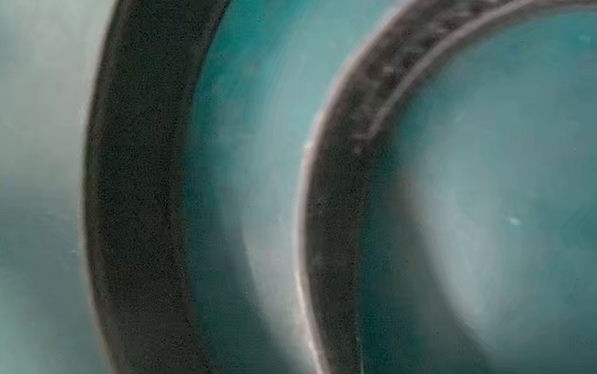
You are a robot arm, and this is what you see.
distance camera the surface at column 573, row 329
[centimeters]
10 cm.

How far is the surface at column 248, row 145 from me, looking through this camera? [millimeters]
140 mm.

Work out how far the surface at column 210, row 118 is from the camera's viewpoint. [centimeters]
15 cm.

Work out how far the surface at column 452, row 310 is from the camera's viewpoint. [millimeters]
108 mm.

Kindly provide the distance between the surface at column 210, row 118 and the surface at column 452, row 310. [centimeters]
9 cm.

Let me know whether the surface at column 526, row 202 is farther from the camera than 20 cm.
No.

